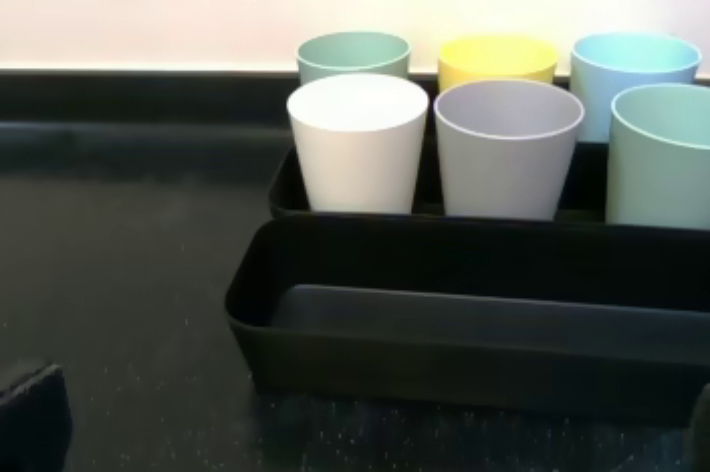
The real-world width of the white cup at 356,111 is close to 6.6 cm.
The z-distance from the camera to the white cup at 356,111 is 37.7 cm.
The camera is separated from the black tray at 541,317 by 33.3 cm.
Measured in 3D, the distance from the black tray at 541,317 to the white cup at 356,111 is 15.2 cm.
